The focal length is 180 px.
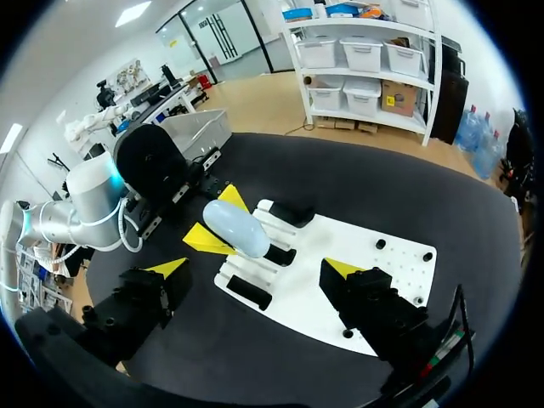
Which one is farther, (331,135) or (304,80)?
(331,135)

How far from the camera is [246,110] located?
2210 mm

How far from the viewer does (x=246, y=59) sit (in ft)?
9.722

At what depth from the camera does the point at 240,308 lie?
0.212 metres

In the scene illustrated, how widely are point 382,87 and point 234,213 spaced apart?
1666 millimetres

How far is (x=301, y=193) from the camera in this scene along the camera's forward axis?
11.43 inches

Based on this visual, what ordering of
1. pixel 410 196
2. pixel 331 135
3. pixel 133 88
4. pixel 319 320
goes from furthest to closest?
pixel 133 88 > pixel 331 135 > pixel 410 196 > pixel 319 320

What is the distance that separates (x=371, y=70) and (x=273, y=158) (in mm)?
1220

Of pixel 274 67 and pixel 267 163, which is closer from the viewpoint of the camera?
pixel 267 163

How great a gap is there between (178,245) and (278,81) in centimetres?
310.5

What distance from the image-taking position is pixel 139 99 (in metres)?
1.509

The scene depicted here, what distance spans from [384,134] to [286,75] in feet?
7.412

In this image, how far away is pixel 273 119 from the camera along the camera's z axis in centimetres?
185.7

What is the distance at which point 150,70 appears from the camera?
294.3cm

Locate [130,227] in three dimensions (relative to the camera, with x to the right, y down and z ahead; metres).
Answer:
(-0.357, 0.079, 0.391)

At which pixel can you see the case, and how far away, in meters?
[237,228], 0.115 meters

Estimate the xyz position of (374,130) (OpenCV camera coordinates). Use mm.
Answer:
(987, -596, 1268)

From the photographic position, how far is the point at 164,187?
6.98 inches
